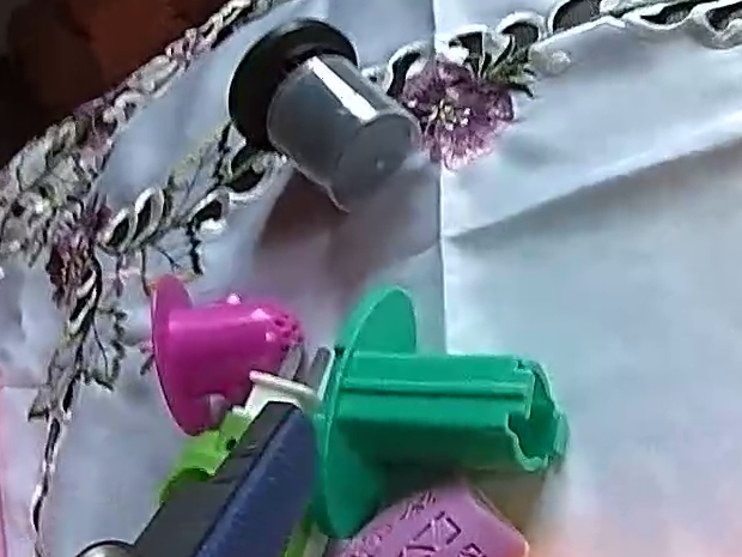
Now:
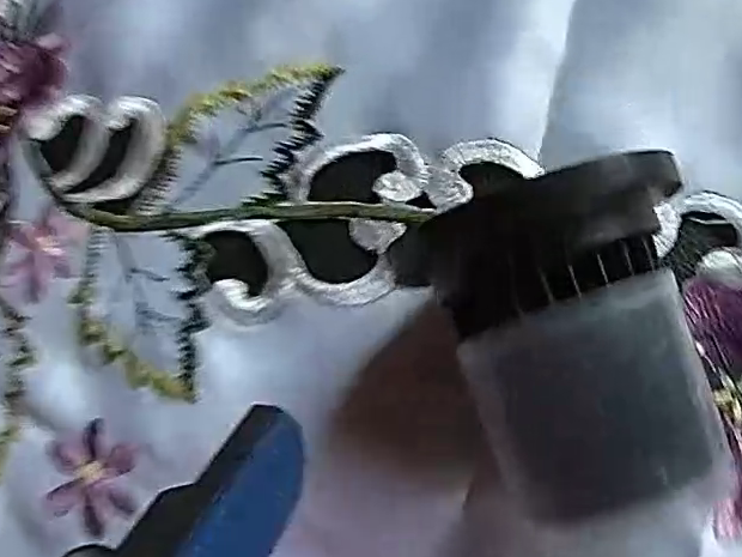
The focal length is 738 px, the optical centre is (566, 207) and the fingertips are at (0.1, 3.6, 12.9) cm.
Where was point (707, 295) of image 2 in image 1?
[415, 82]
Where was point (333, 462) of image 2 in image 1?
[265, 255]
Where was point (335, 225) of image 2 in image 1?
[247, 172]
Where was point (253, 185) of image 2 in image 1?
[208, 183]
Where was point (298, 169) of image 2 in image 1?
[225, 165]
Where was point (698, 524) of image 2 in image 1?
[436, 168]
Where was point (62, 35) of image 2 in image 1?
[103, 200]
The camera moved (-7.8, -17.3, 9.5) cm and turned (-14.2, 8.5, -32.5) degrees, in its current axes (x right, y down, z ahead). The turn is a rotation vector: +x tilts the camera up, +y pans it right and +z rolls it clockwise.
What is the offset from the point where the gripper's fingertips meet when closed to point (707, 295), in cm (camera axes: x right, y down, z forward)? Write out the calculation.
Match in image 1: (415, 82)
Lens distortion: small
Corrected for the turn = (415, 82) rotated by (14.2, -8.5, 32.5) degrees = (442, -222)
Disparity in y = -222 - 295 = -517 px
Pixels from centre = -222 - 207 = -429 px
Depth = (focal length · move down - pixels from centre · move ahead) / disparity = (738 · (-17.3) - (-429) · 9.5) / (-517) = (-12767.4 - (-4075.5)) / (-517) = -8691.9 / (-517) = 16.8 cm
Right of the camera = (x - centre x) · depth / focal length = (707 - 566) · 16.8 / 738 = 3.2 cm
Down from the camera = (y - centre y) · depth / focal length = (295 - 207) · 16.8 / 738 = 2.0 cm
From the fingertips = (right, down, depth) - fingertips = (3.2, 2.0, 16.8) - (0.1, 3.6, 12.9) = (3.1, -1.6, 3.9) cm
Between the fingers? no
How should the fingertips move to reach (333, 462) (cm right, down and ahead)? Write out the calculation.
Match in image 1: (265, 255)
Lens distortion: significant, but it mostly cancels in the depth
Corrected for the turn = (265, 255) rotated by (14.2, -8.5, 32.5) degrees = (195, -149)
Disparity in y = -149 - 462 = -611 px
Pixels from centre = -149 - 207 = -356 px
Depth = (focal length · move down - pixels from centre · move ahead) / disparity = (738 · (-17.3) - (-356) · 9.5) / (-611) = (-12767.4 - (-3382)) / (-611) = -9385.4 / (-611) = 15.4 cm
Right of the camera ≈ -5.3 cm
Down from the camera ≈ 5.8 cm
From the fingertips = (right, down, depth) - fingertips = (-5.3, 5.8, 15.4) - (0.1, 3.6, 12.9) = (-5.4, 2.2, 2.5) cm
Between the fingers? no
